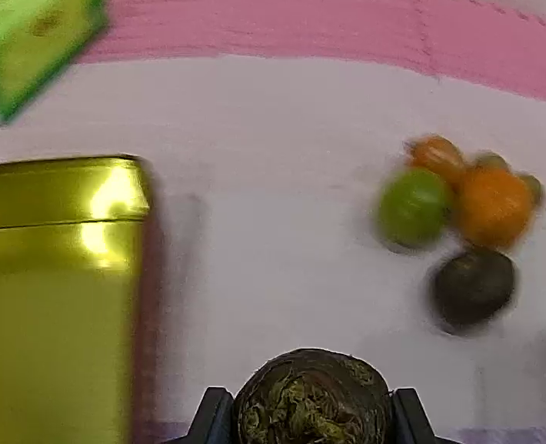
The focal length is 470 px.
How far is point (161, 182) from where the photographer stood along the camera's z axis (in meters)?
0.25

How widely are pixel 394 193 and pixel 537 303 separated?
0.303 ft

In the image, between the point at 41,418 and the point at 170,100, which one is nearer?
the point at 41,418

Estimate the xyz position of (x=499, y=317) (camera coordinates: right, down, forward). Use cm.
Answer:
(10.7, 4.3, 20.3)

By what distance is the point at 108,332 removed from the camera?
0.20m

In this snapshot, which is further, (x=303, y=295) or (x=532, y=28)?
(x=532, y=28)

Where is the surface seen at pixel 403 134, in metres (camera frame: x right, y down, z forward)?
(0.077, -0.054, 0.275)

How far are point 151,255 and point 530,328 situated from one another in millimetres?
187

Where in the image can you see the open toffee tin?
(131,296)

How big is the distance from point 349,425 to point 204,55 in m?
0.29

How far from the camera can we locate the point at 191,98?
292mm

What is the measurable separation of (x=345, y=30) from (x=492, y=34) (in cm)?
13.5

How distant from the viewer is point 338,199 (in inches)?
9.55

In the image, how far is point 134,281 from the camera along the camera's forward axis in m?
0.17

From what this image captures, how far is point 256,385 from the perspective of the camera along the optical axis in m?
0.10

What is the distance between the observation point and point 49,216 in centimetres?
22.2

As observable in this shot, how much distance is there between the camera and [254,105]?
287 millimetres

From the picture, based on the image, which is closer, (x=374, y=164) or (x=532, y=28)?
(x=374, y=164)
